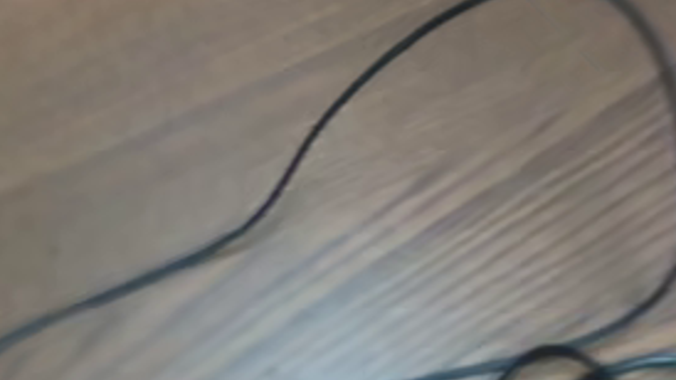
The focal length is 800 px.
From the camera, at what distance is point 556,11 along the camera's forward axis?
1.617ft

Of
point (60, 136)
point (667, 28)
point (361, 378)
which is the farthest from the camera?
point (667, 28)

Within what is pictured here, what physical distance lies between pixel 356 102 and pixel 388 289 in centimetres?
11.2

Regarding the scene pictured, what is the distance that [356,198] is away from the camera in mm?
423

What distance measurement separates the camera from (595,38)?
19.08 inches

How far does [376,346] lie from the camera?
1.255ft

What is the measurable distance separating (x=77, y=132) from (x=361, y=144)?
0.509ft

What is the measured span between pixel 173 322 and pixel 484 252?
0.516 ft

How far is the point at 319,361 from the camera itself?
1.236ft

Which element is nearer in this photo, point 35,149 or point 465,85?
point 35,149

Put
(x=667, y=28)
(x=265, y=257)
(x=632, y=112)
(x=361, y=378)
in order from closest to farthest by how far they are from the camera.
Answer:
(x=361, y=378), (x=265, y=257), (x=632, y=112), (x=667, y=28)

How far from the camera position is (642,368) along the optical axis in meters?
0.39

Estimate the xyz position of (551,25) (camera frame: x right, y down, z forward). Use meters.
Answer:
(0.116, -0.090, 0.487)

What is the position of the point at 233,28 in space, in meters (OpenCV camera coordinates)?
(-0.063, -0.093, 0.476)

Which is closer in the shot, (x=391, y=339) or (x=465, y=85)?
(x=391, y=339)

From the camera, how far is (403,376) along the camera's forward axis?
1.235 ft

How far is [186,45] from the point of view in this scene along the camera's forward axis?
468mm

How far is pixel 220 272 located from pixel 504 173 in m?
0.16

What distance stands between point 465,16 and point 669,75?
113 mm

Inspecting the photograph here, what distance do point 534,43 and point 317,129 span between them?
134 mm

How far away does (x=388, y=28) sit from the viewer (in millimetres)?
481

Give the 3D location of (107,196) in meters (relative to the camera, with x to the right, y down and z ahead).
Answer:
(-0.122, 0.003, 0.414)

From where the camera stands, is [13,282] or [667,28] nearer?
[13,282]
